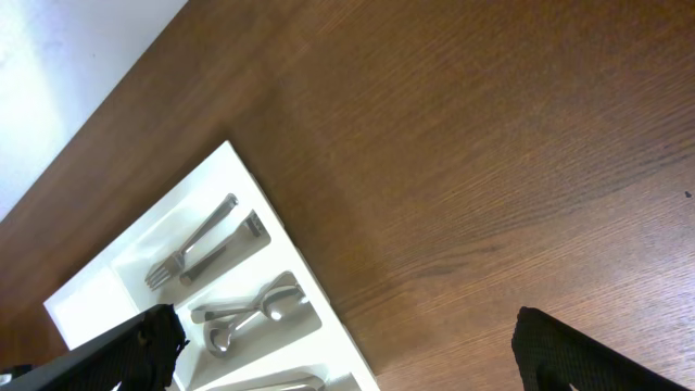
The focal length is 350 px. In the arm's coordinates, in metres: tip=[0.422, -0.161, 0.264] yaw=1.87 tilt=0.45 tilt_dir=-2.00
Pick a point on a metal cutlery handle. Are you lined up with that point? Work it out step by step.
Metal cutlery handle: pixel (230, 201)
Where the gripper would land: (440, 196)
Gap right in the image ≈ -0.244 m
Gap up in the image ≈ -0.019 m
Image right, in the arm's axes = (cos(yaw), sin(yaw)) = (cos(1.87), sin(1.87)) = (-0.295, 0.956)
Image up, in the arm's axes = (-sin(yaw), cos(yaw)) = (-0.956, -0.295)
Move = gap right · image right + gap up · image up = -0.244 · (-0.295, 0.956) + (-0.019) · (-0.956, -0.295) = (0.090, -0.228) m
Target = tip + move = (0.422, -0.161) + (0.090, -0.228) = (0.512, -0.389) m
Length of the move = √(0.090² + (-0.228)²) = 0.245 m
Lined up (within 0.02 m)? 0.245 ≥ 0.02, so no
